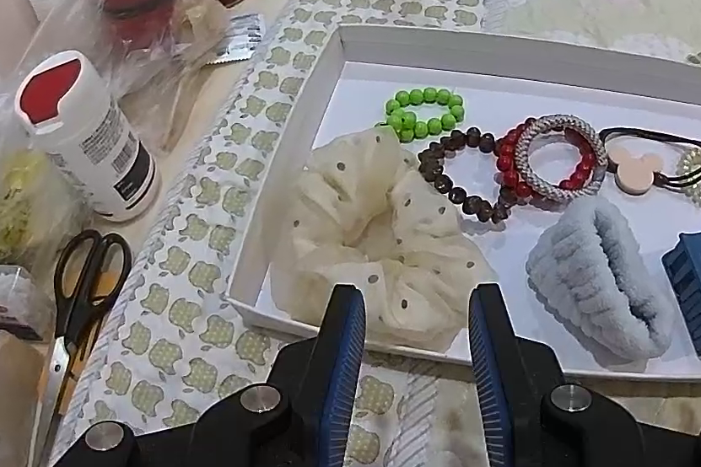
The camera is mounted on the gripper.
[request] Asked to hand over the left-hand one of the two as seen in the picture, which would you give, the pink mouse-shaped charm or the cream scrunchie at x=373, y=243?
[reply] the cream scrunchie
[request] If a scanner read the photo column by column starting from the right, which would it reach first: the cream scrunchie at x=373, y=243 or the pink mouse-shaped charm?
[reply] the pink mouse-shaped charm
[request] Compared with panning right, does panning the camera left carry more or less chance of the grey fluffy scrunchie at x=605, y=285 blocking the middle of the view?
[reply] less
